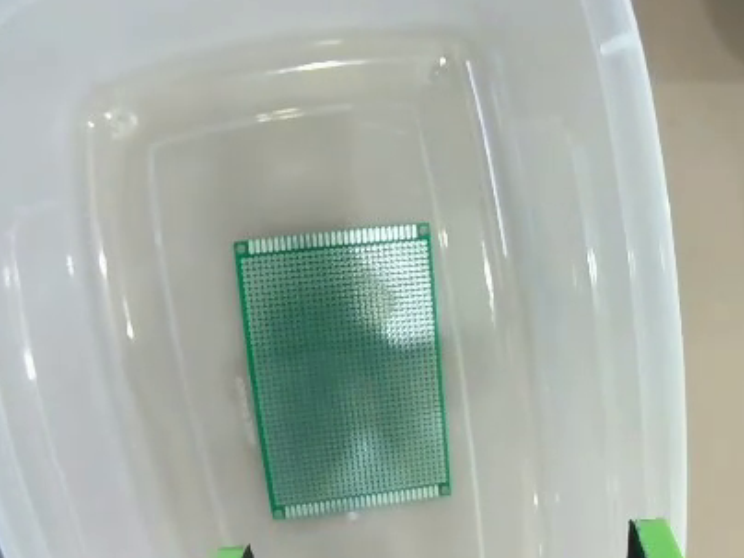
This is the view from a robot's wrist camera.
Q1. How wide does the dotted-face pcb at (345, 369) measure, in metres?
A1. 0.083 m

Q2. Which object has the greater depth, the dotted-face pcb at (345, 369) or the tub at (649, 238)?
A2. the dotted-face pcb

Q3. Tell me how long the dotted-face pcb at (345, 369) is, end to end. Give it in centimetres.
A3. 12.1 cm

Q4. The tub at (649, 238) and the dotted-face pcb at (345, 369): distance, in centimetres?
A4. 14.2 cm

